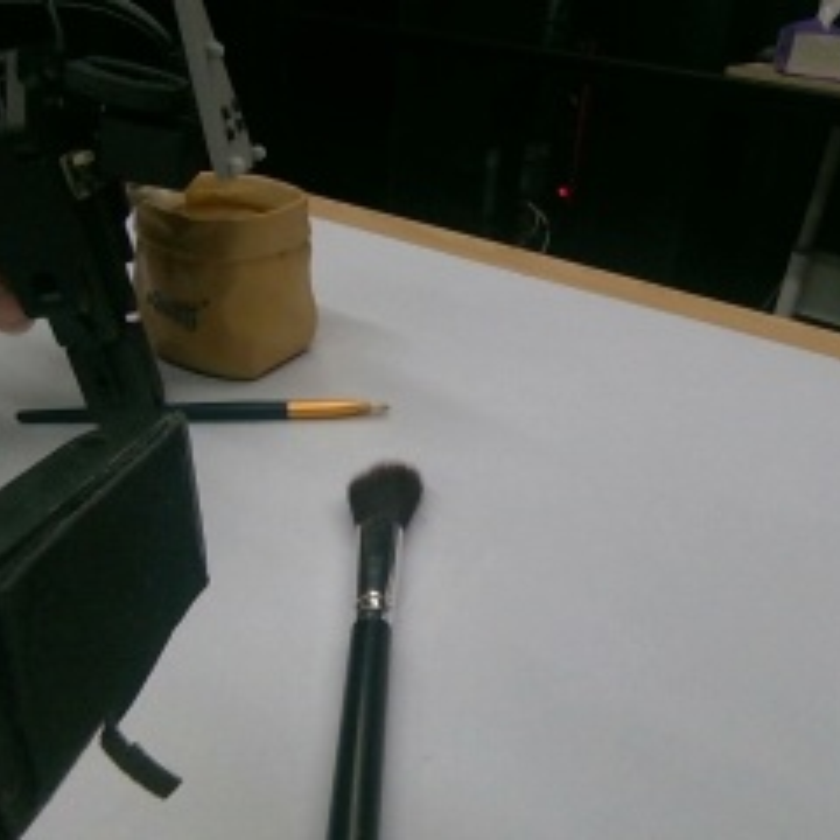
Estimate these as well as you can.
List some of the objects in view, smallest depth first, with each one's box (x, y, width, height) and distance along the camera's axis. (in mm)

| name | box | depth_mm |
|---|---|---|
| black makeup brush | [329, 462, 95, 378] | 261 |
| brown paper bag | [133, 172, 185, 206] | 324 |
| thin paintbrush | [18, 399, 370, 25] | 326 |

